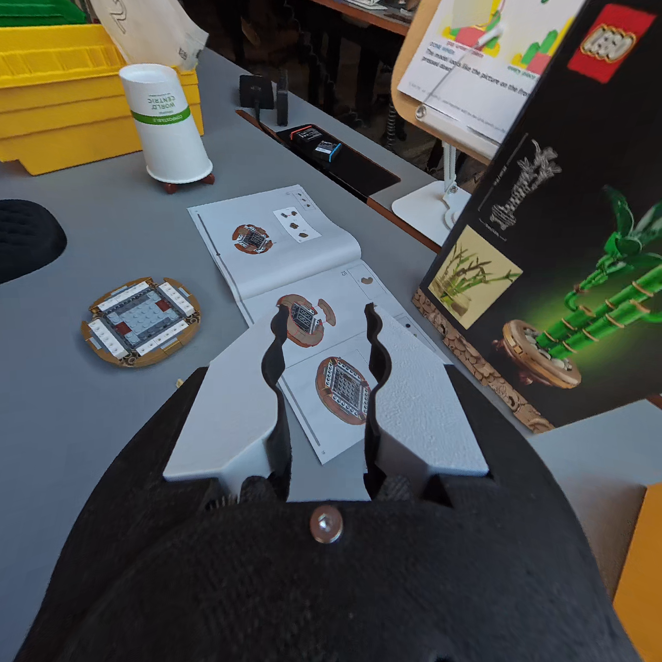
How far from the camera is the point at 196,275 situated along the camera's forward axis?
0.336 meters

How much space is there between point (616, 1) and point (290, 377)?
12.29 inches

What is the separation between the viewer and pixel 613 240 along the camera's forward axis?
171 mm

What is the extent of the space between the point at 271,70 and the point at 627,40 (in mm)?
3528

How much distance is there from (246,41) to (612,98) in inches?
161.23

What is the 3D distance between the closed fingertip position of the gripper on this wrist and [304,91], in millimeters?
3140

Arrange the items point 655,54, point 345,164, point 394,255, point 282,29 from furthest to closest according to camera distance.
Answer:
point 282,29 → point 345,164 → point 394,255 → point 655,54

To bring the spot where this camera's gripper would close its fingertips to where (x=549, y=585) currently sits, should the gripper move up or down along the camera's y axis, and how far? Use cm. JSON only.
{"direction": "down", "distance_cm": 5.5}

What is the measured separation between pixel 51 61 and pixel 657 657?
0.957 metres

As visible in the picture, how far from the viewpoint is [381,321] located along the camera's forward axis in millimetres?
117

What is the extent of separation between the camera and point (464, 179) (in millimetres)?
1953

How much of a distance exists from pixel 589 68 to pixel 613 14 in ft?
0.066

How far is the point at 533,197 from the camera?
0.199 metres

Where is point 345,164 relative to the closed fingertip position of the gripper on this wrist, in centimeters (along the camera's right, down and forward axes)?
(2.9, -29.6, 36.3)

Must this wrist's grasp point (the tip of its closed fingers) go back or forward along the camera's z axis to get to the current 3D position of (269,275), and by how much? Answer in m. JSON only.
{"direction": "forward", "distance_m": 0.179}

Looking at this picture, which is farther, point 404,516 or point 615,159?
point 615,159

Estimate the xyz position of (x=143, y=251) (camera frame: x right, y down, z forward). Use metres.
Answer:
(-0.233, -0.099, 0.346)

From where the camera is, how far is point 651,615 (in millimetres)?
181

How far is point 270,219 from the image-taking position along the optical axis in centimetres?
40.7

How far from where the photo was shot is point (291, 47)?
2.699 meters

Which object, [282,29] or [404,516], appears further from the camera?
[282,29]

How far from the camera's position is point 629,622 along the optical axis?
0.189 meters

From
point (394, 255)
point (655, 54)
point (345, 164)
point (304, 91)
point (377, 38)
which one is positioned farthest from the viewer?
point (304, 91)

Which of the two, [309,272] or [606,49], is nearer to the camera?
[606,49]

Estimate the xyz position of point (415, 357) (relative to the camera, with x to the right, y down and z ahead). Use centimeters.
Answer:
(2.9, 0.9, 9.7)

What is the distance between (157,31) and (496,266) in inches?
22.22

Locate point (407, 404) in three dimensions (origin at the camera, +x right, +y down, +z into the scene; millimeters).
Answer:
(22, 21, 79)
